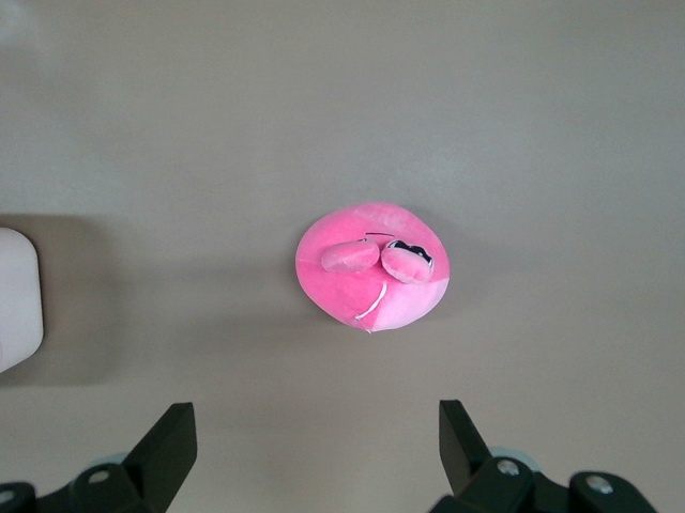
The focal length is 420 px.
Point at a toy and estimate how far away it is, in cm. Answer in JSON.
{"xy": [371, 264], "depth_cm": 42.2}
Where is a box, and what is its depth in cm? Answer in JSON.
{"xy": [17, 300], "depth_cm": 53.4}
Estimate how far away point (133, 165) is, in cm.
57.7
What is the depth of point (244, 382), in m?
0.61
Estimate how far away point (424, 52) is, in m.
0.55
